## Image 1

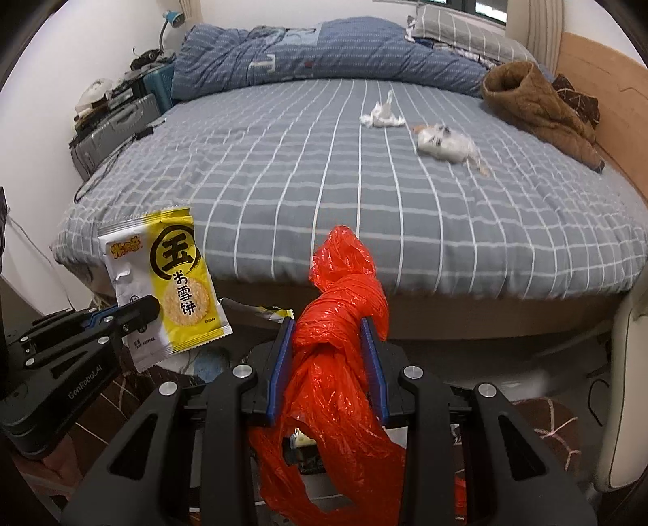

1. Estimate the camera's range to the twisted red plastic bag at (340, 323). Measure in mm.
110
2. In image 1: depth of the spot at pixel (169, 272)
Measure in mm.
156
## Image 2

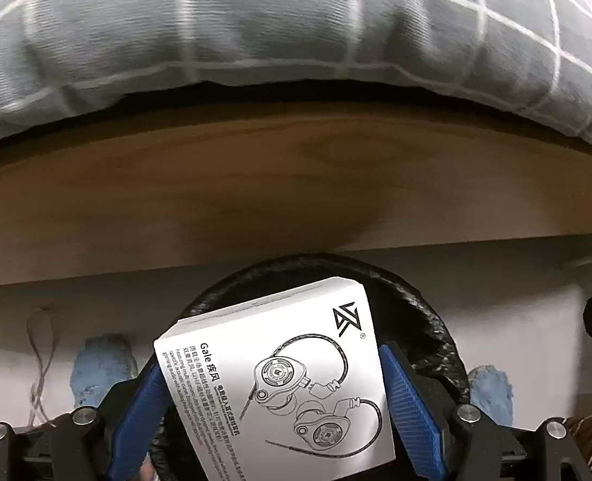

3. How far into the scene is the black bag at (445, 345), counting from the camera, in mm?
265
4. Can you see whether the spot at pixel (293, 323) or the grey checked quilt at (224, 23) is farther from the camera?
spot at pixel (293, 323)
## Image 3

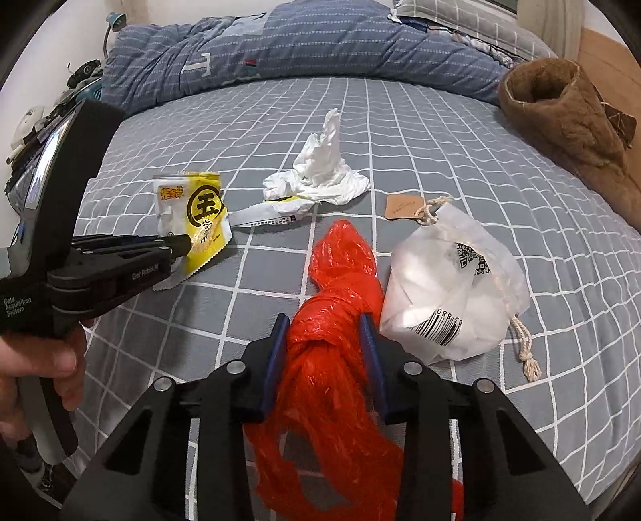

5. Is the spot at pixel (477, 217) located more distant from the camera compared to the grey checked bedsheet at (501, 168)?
no
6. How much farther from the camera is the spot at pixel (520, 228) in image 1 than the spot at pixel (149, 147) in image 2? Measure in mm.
128
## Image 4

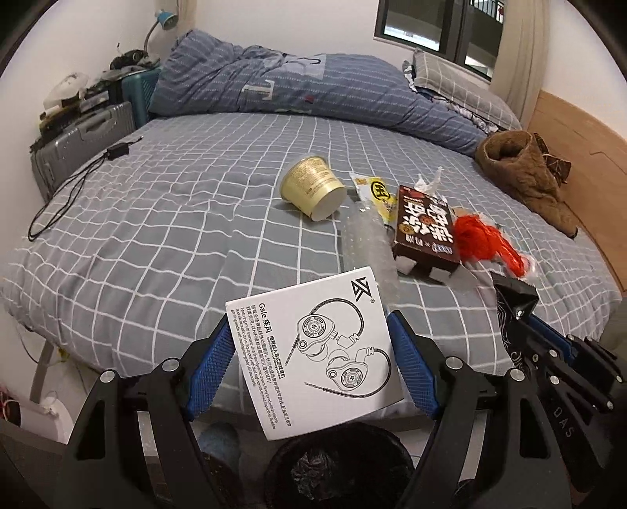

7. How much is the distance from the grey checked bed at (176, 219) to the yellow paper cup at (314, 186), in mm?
199
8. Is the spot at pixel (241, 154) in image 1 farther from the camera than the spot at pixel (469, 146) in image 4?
no
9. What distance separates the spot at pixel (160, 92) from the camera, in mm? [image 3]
570
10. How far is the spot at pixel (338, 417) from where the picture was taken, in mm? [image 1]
83
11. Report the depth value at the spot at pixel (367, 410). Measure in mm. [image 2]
98
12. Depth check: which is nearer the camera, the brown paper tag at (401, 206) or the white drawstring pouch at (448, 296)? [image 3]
white drawstring pouch
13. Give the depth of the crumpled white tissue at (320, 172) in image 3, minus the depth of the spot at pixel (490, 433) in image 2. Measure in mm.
145
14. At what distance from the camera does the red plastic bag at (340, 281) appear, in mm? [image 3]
133
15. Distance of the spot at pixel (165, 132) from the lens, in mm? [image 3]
410
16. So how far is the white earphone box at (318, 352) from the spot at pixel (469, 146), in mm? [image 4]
1122
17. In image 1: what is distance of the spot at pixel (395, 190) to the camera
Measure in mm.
297
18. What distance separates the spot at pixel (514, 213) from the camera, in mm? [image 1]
280
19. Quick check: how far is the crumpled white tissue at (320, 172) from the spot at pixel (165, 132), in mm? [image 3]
459
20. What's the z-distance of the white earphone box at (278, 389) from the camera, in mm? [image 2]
96
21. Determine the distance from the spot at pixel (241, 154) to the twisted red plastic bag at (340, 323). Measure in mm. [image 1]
400
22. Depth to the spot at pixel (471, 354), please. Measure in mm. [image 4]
214
